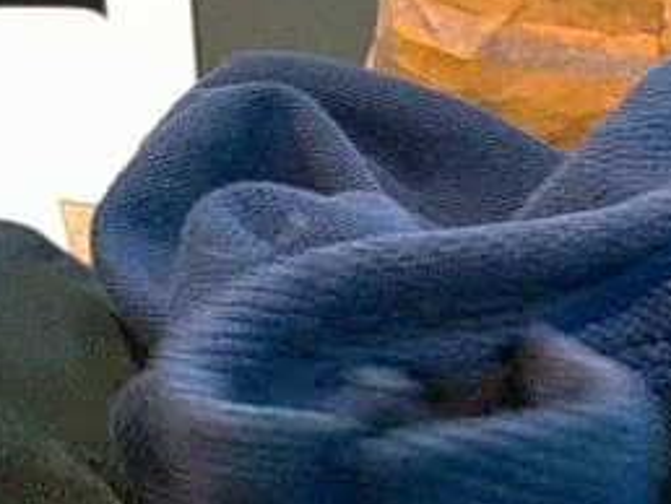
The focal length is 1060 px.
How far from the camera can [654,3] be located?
0.33 m

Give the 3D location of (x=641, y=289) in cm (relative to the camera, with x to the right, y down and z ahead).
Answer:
(2.8, 0.3, 9.4)

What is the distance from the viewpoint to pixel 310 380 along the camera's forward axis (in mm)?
82

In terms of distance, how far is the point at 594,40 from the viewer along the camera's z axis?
33.1cm

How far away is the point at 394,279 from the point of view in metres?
0.09

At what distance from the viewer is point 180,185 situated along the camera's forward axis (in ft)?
0.58

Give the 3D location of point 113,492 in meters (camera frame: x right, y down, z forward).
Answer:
(-0.023, 0.026, 0.117)

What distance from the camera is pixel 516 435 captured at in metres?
0.07

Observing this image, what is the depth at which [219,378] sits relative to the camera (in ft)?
0.25

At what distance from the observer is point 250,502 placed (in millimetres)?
71

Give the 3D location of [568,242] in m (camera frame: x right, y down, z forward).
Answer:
(0.020, -0.001, 0.091)

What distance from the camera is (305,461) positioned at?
0.232 feet
